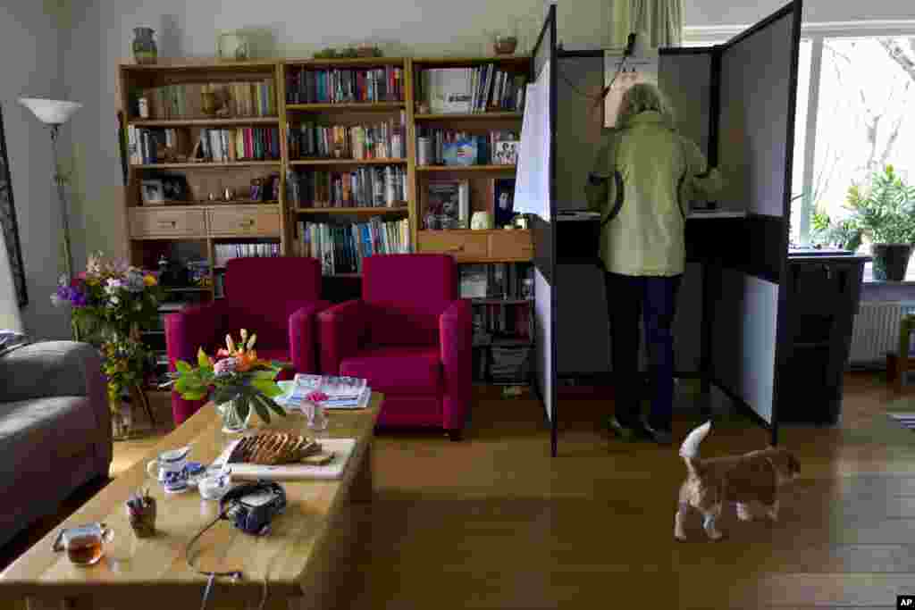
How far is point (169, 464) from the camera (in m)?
1.956
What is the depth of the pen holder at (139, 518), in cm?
165.7
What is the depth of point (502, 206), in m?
4.348
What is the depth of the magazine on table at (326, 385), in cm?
267.2
